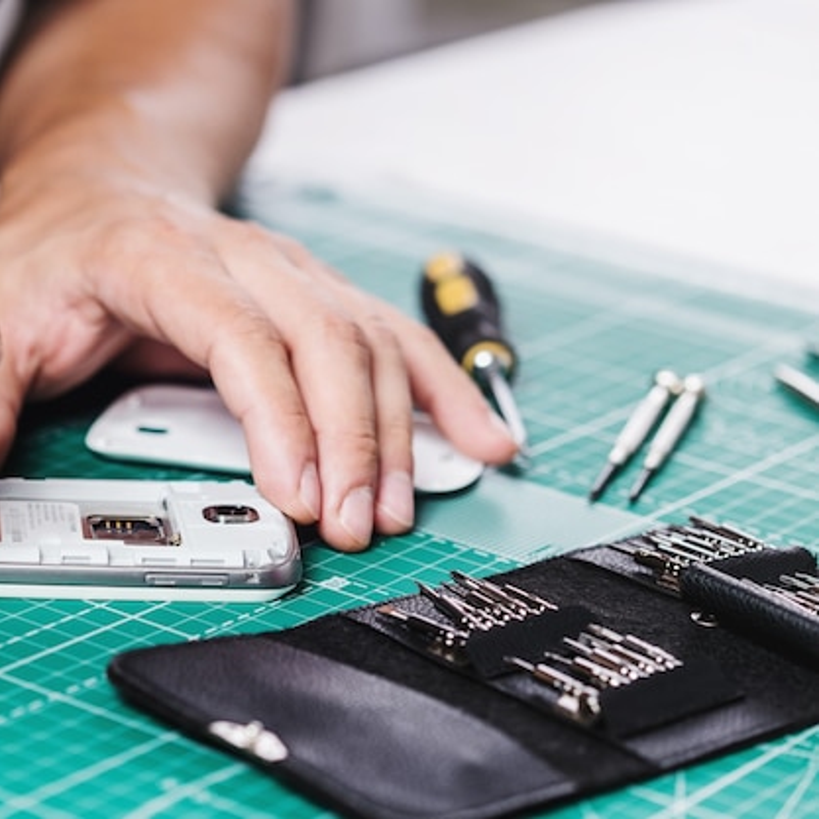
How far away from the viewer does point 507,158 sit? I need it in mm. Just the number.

1100

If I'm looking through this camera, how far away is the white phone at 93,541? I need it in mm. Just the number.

702

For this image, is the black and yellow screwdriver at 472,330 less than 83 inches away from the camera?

yes

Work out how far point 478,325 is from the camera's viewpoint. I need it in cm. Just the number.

86.5

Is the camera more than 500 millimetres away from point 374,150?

yes

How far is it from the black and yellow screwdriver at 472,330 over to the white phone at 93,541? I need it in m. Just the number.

0.202

